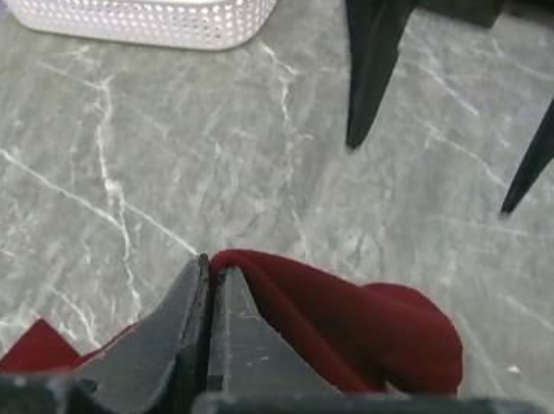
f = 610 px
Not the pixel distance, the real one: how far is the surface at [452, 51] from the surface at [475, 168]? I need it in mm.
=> 149
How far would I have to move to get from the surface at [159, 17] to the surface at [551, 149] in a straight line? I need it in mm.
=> 452
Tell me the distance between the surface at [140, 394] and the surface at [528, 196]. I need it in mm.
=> 495
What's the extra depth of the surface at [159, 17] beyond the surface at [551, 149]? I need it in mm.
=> 352
